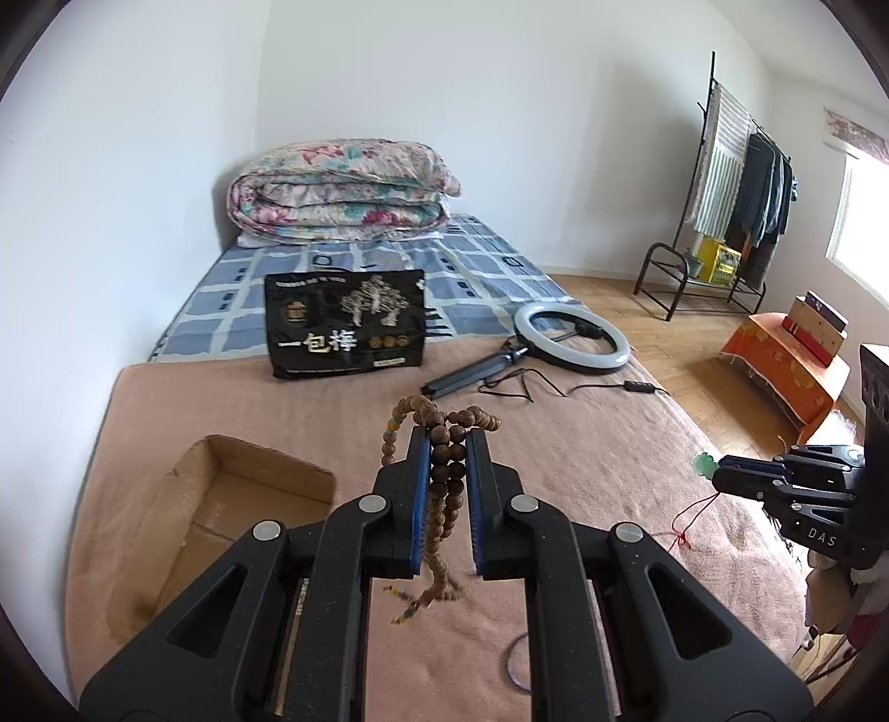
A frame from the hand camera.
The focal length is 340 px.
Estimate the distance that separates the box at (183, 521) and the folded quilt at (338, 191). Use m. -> About 0.962m.
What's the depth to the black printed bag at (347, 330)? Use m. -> About 0.478m.
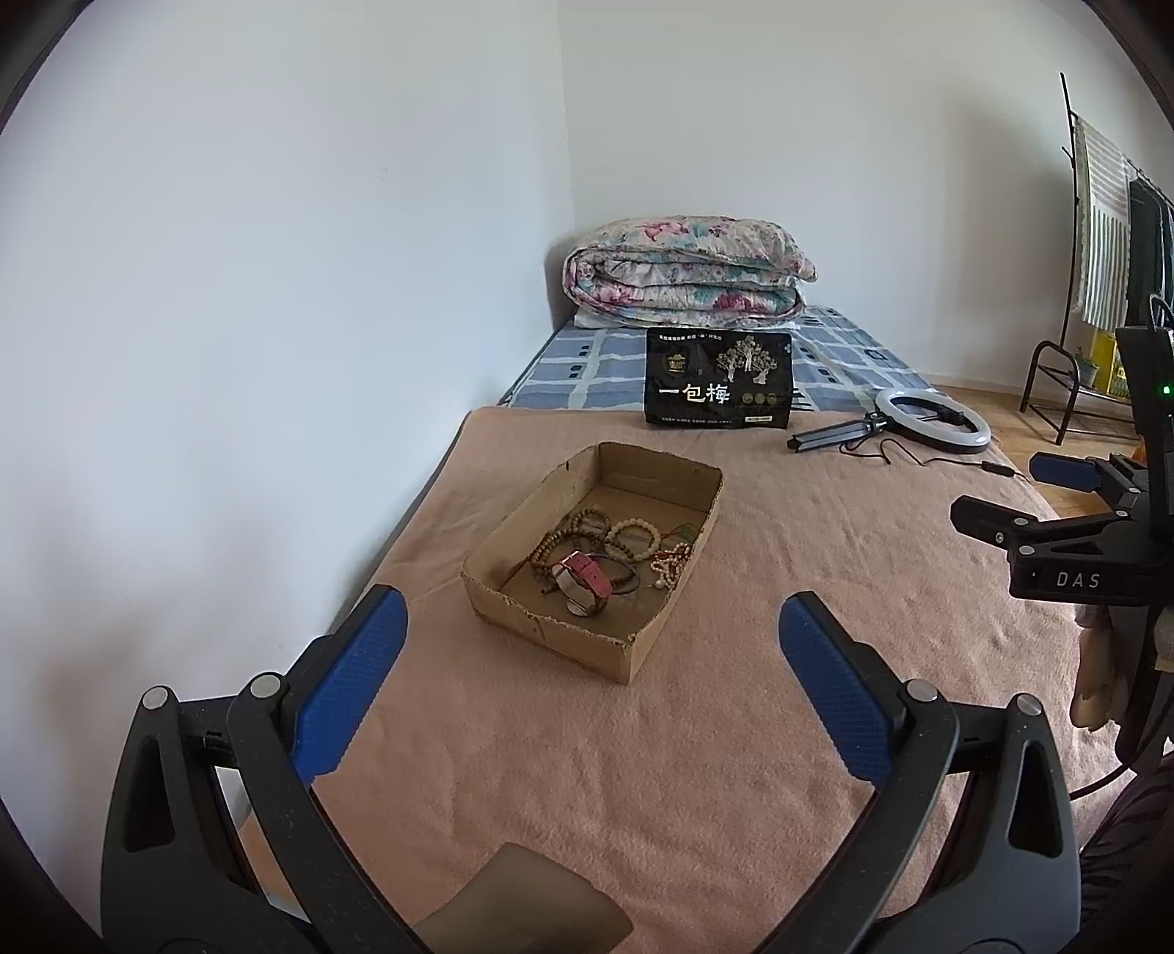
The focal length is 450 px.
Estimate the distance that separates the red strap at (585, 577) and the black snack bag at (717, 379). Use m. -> About 0.427m.
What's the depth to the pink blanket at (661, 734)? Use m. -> About 0.296m.
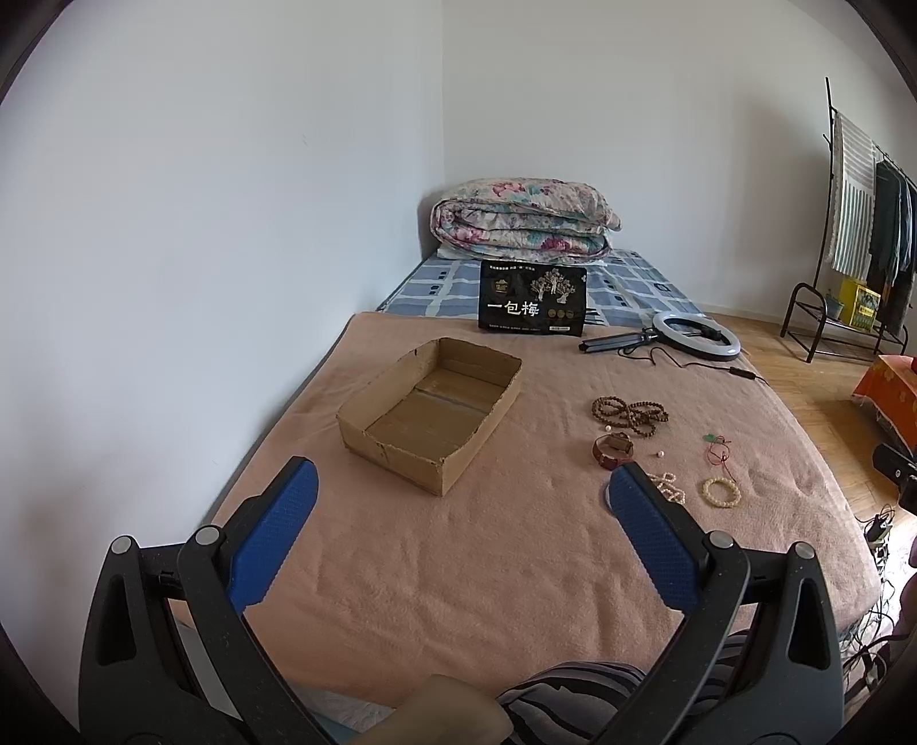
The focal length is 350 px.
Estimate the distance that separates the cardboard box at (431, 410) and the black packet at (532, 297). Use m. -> About 0.355m.
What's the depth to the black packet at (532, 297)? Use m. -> About 0.742m.
